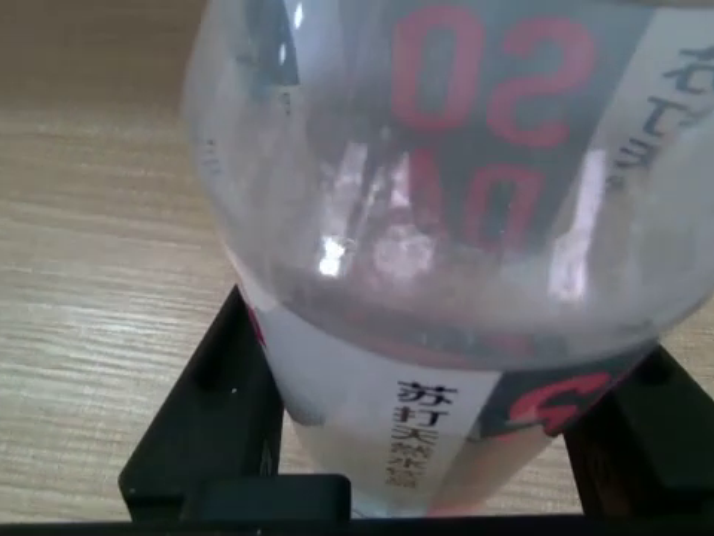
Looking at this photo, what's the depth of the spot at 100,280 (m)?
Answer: approximately 0.229 metres
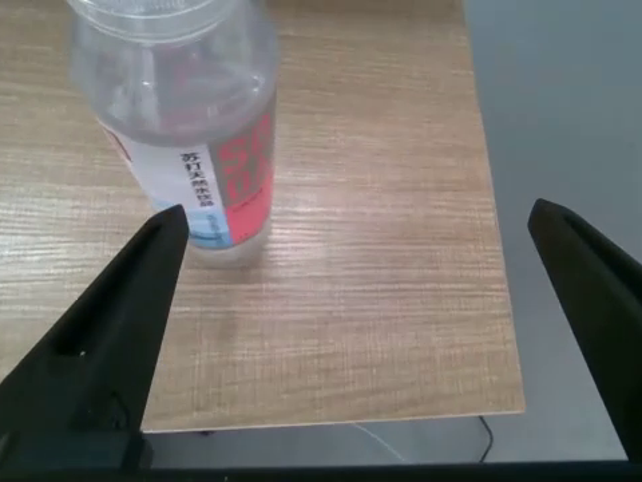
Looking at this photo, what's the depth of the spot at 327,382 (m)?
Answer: approximately 0.256 metres
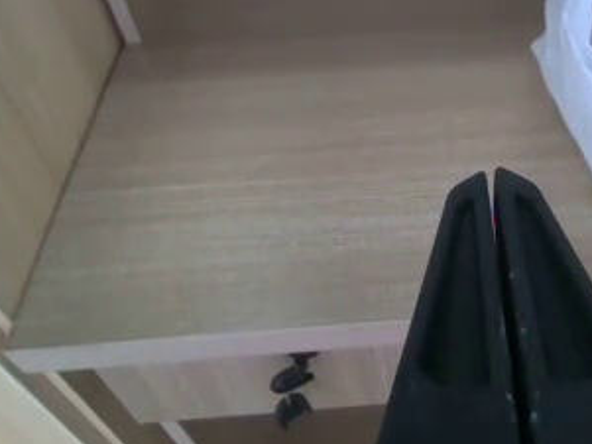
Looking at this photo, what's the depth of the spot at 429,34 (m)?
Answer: approximately 0.585 metres
